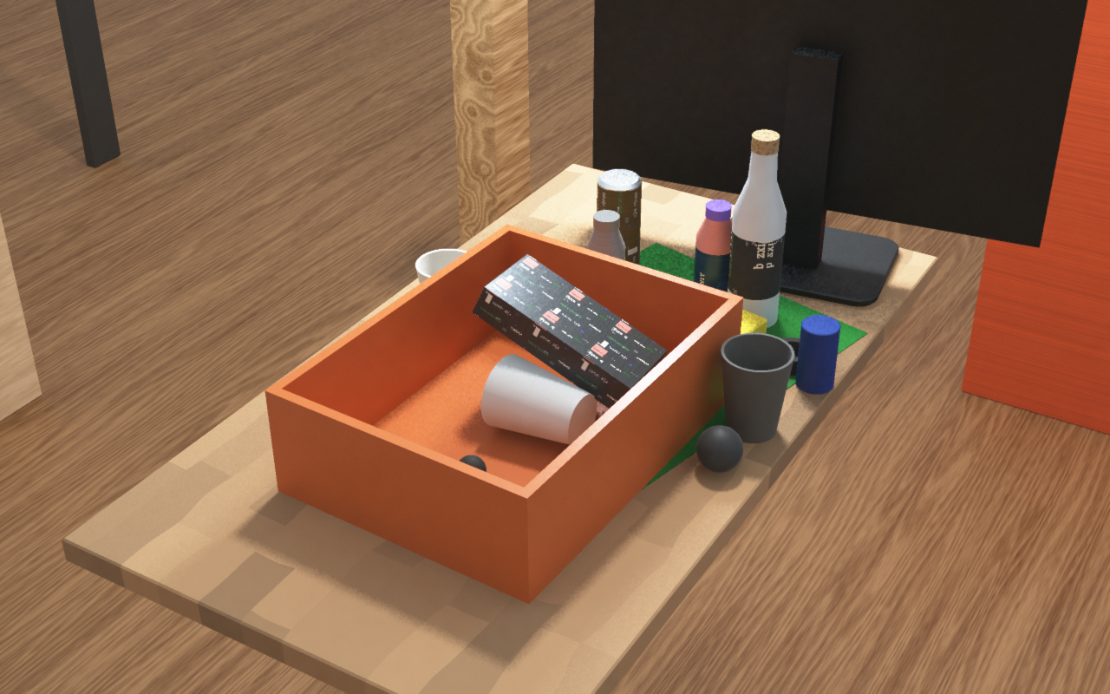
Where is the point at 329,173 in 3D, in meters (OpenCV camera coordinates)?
(-0.627, -0.480, 4.132)

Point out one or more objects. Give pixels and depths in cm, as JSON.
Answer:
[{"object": "monitor", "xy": [845, 114], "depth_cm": 173.3}, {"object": "ball", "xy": [720, 448], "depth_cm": 146.6}]

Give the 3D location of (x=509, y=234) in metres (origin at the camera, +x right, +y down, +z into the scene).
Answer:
(-0.051, -0.127, 1.678)

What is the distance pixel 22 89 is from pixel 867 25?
3.620m

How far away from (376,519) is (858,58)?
0.767m

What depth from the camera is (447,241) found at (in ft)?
12.461

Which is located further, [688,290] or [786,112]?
[786,112]

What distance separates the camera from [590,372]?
1.495 metres

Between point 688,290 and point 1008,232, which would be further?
point 1008,232

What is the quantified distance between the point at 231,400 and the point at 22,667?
824mm

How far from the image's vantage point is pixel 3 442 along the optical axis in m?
3.073

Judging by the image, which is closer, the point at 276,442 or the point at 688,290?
the point at 276,442

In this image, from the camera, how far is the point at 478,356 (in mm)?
1670

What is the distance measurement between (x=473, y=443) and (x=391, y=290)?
82.59 inches

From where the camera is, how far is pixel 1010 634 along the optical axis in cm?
258.6

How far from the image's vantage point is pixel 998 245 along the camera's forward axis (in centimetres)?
300.8

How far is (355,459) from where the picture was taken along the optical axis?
137.6 cm

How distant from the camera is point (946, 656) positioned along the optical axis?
2542mm
